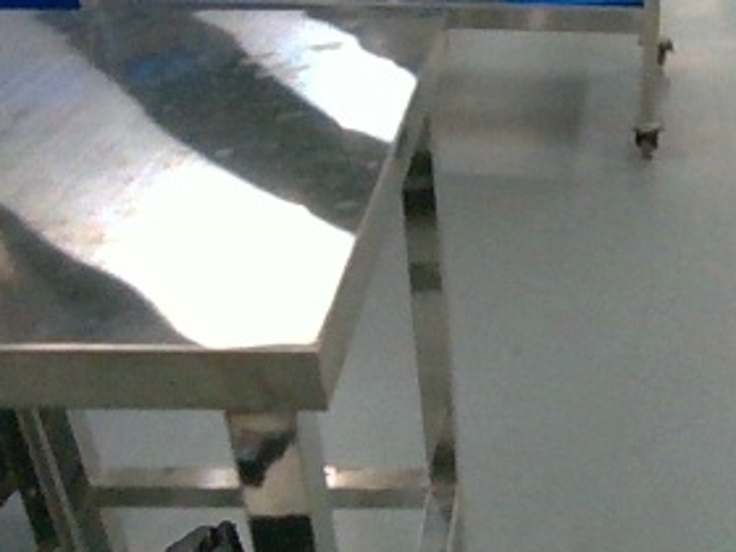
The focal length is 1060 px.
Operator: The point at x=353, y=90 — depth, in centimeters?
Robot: 88.8 cm from the camera.
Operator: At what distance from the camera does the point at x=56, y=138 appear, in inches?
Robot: Roughly 33.0 in from the viewpoint.
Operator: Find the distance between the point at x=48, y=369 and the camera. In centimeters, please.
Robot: About 56.3 cm.
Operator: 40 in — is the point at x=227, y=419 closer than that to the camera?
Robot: yes
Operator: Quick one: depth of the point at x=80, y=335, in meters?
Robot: 0.570 m, roughly.
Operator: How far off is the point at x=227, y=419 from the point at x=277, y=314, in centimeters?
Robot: Roughly 6.0 cm in a straight line.
